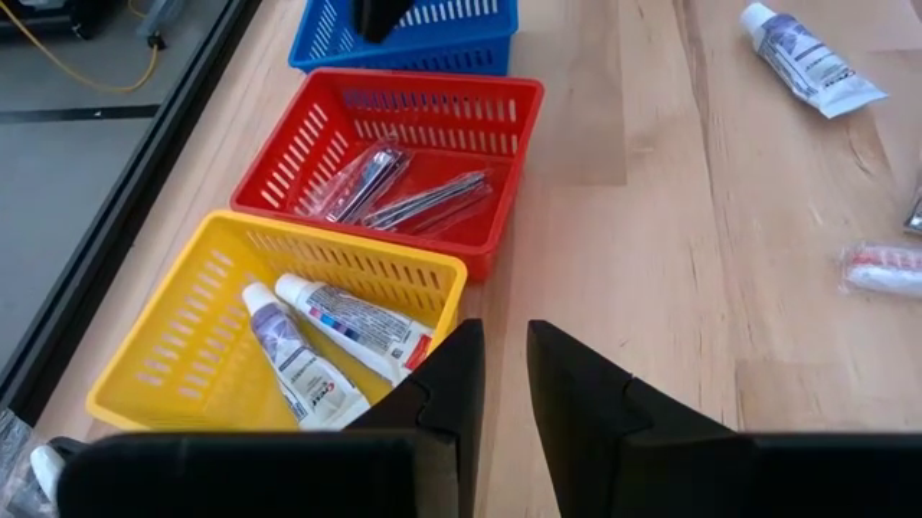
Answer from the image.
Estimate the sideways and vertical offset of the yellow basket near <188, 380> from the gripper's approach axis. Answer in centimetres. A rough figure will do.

16 left, 9 down

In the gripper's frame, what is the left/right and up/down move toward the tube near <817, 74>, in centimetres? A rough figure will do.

20 right, 7 up

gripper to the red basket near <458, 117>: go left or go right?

left

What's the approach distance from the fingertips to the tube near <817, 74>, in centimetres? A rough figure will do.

20

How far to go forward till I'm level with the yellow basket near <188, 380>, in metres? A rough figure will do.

0.11

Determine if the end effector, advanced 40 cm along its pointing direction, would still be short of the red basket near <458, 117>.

No

